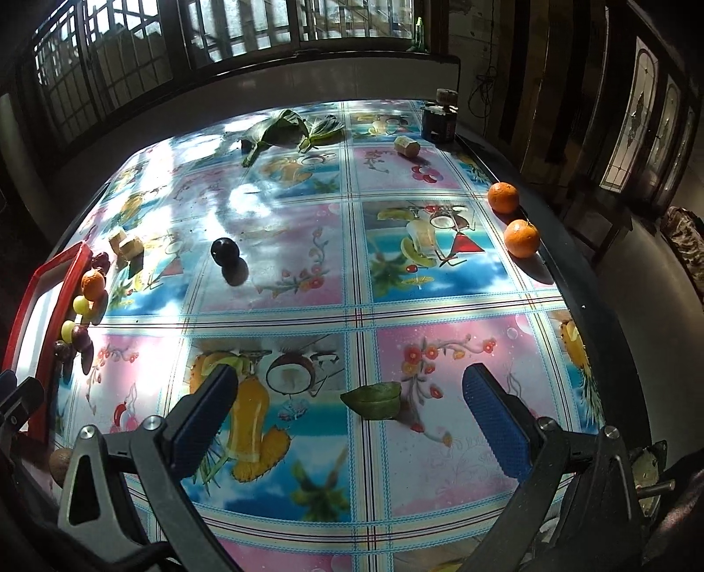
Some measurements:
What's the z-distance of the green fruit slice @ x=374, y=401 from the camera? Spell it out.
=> sixteen centimetres
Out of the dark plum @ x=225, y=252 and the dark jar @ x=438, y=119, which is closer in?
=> the dark plum
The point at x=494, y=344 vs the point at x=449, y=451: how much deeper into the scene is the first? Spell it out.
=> four centimetres
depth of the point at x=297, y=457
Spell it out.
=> fourteen centimetres
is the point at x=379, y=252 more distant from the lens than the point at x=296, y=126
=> no
